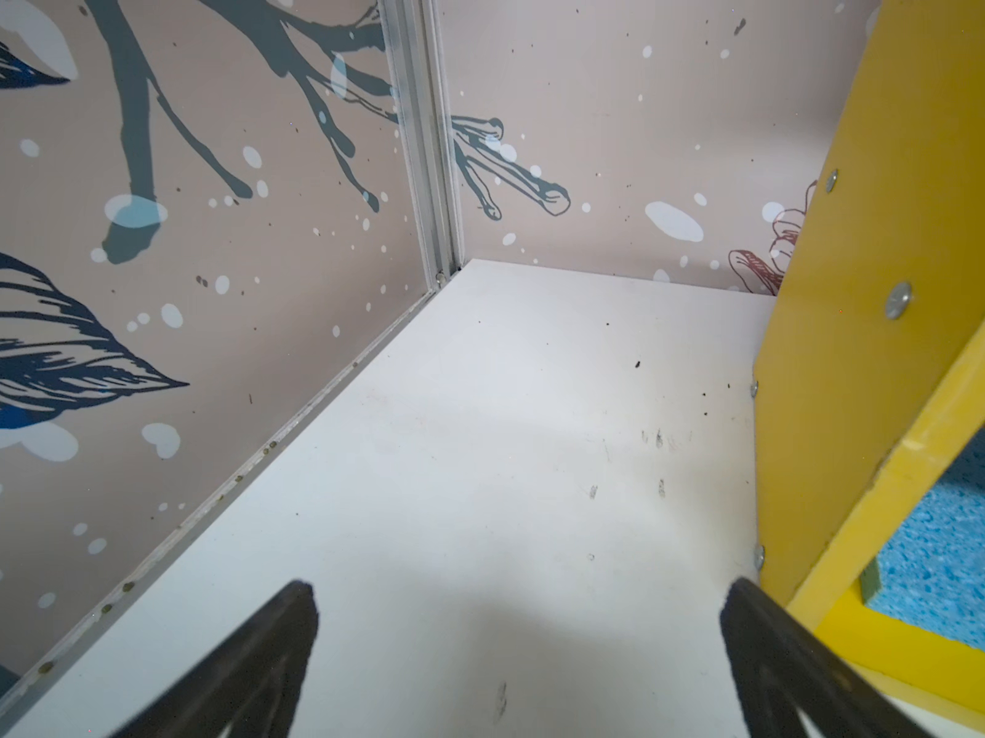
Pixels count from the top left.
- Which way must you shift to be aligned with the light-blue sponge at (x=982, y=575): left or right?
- Right
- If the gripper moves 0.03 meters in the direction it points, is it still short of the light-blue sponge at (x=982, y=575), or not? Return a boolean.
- True
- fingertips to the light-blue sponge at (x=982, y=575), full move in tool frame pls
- 0.192 meters right / 0.062 meters down / 0.052 meters forward
